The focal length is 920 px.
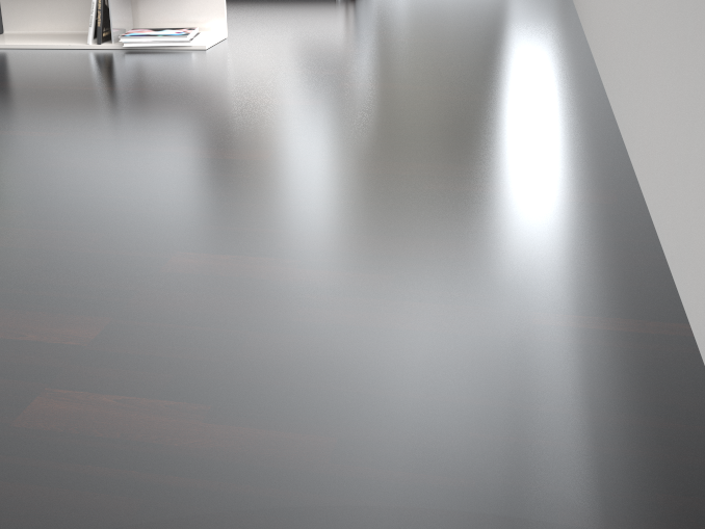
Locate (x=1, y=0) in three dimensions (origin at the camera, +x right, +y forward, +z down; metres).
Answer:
(-1.46, 3.65, -1.09)

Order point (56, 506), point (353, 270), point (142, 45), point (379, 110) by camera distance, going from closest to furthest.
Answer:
point (56, 506) → point (353, 270) → point (379, 110) → point (142, 45)

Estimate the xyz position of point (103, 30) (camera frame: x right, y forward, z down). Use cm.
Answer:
(-95, 337, -89)

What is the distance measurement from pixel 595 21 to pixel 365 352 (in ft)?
7.29

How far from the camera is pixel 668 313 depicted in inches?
49.6

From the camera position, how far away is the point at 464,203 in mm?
1684

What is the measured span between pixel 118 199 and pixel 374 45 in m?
1.85

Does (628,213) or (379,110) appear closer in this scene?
(628,213)

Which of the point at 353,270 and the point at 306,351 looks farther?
the point at 353,270

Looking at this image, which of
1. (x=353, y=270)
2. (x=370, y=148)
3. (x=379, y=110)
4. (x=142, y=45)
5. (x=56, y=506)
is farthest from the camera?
(x=142, y=45)

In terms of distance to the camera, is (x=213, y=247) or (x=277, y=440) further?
(x=213, y=247)

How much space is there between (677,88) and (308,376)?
0.72 meters

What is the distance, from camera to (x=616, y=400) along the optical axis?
1056 mm

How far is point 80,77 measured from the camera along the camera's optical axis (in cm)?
287

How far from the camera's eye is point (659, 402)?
105 centimetres

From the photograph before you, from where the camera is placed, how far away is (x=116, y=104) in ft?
8.16

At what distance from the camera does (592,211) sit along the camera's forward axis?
5.37 ft

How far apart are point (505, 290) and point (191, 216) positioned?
0.60m

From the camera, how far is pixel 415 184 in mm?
1791

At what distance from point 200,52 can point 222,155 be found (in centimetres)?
141

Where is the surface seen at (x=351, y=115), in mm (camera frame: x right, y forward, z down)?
(-1, 2324, -381)

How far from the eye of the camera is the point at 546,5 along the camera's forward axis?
14.3 feet

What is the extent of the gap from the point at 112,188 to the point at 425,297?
0.77 m
